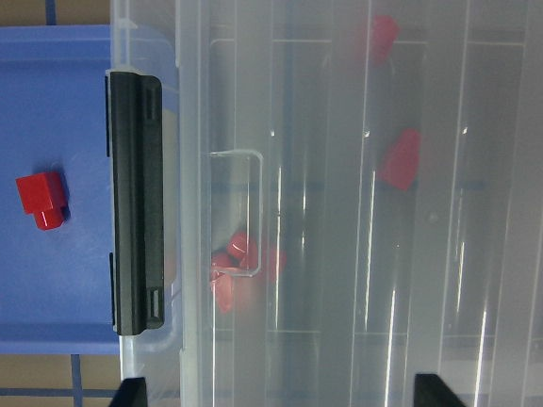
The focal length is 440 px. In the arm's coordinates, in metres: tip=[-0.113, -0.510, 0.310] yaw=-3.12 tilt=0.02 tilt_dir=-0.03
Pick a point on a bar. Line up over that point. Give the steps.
Bar: pixel (136, 198)
Spot straight below the gripper: (263, 249)
Gap right in the image ≈ -0.087 m
Gap up in the image ≈ 0.064 m
Image right, in the arm's axes = (cos(yaw), sin(yaw)) = (cos(-3.12), sin(-3.12)) = (-1.000, -0.022)
Image up, in the arm's axes = (-sin(yaw), cos(yaw)) = (0.022, -1.000)
Move = gap right * image right + gap up * image up = -0.087 * (-1.000, -0.022) + 0.064 * (0.022, -1.000) = (0.088, -0.062) m
Target = tip + move = (-0.113, -0.510) + (0.088, -0.062) = (-0.025, -0.572) m
Distance to move = sqrt(0.088^2 + (-0.062)^2) = 0.108 m
Already lined up (within 0.02 m)? 0.108 >= 0.02, so no
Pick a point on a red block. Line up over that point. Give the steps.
Red block: pixel (40, 200)
Spot straight below the gripper: (263, 249)
Gap right in the image ≈ -0.221 m
Gap up in the image ≈ 0.058 m
Image right, in the arm's axes = (cos(yaw), sin(yaw)) = (cos(-3.12), sin(-3.12)) = (-1.000, -0.022)
Image up, in the arm's axes = (-sin(yaw), cos(yaw)) = (0.022, -1.000)
Move = gap right * image right + gap up * image up = -0.221 * (-1.000, -0.022) + 0.058 * (0.022, -1.000) = (0.222, -0.053) m
Target = tip + move = (-0.113, -0.510) + (0.222, -0.053) = (0.109, -0.563) m
Distance to move = sqrt(0.222^2 + (-0.053)^2) = 0.228 m
Already lined up (within 0.02 m)? 0.228 >= 0.02, so no
